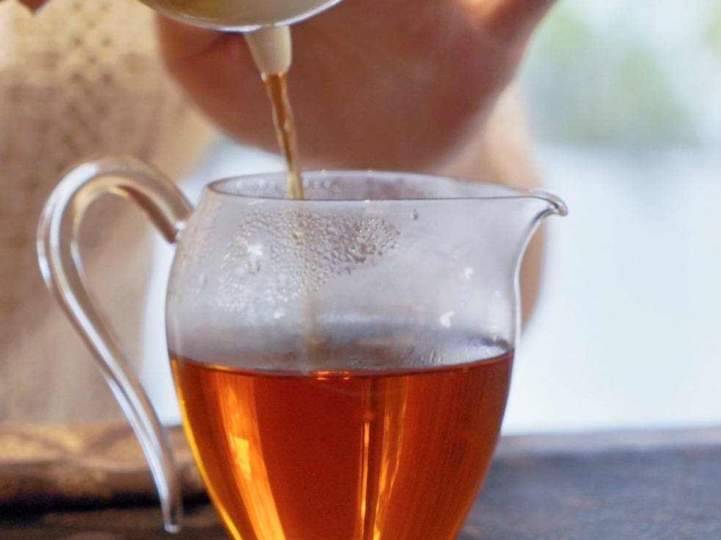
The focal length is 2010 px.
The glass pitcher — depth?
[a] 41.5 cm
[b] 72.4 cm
[a] 41.5 cm

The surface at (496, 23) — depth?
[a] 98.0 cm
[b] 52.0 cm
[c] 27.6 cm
[b] 52.0 cm

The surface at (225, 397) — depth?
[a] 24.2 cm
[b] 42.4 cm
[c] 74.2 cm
[b] 42.4 cm

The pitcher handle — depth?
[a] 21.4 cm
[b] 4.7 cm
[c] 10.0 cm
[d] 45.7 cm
[d] 45.7 cm

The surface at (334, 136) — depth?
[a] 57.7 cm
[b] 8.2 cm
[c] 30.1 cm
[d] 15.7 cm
[a] 57.7 cm

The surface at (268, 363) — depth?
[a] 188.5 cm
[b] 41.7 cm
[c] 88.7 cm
[b] 41.7 cm

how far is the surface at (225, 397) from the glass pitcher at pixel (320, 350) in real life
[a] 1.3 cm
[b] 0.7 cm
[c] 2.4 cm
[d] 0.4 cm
[c] 2.4 cm

